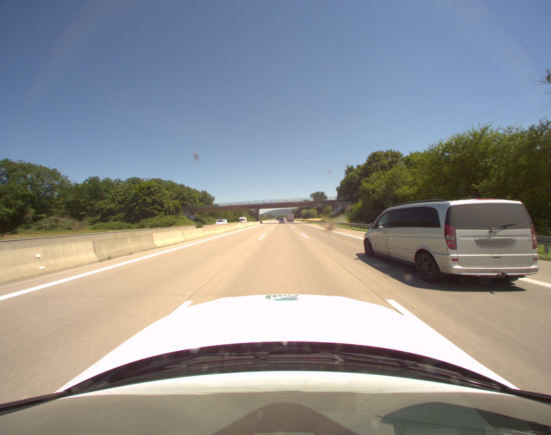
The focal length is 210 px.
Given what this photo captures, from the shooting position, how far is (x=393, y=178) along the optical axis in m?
24.8

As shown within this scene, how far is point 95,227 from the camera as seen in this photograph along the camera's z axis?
62.9 metres

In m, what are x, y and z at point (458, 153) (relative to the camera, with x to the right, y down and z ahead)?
(13.58, -4.69, 15.64)

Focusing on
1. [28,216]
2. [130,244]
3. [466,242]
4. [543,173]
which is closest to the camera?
[466,242]

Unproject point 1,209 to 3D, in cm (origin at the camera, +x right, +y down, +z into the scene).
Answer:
(-6961, -160, 5157)

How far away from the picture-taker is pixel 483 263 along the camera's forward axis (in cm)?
341

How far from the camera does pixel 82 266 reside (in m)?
7.02

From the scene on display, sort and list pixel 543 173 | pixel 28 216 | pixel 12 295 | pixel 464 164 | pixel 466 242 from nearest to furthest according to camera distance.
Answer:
pixel 466 242 < pixel 12 295 < pixel 543 173 < pixel 464 164 < pixel 28 216

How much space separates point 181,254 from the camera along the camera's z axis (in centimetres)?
909

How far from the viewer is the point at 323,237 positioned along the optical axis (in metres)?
16.1

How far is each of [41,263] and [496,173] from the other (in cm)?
2493

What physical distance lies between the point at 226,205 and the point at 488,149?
6292 centimetres

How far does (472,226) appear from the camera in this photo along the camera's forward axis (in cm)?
369

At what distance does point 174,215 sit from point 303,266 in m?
69.8

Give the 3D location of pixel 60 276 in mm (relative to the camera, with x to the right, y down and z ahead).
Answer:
(-6141, 1677, 5777)

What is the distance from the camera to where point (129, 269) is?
21.3 ft

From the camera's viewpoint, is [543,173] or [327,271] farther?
[543,173]

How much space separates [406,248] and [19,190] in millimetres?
87775

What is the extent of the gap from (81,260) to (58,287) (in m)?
2.87

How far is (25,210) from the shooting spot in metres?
56.9

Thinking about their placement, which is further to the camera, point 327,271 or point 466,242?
point 327,271

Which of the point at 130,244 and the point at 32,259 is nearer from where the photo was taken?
the point at 32,259

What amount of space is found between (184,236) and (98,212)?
3399 inches
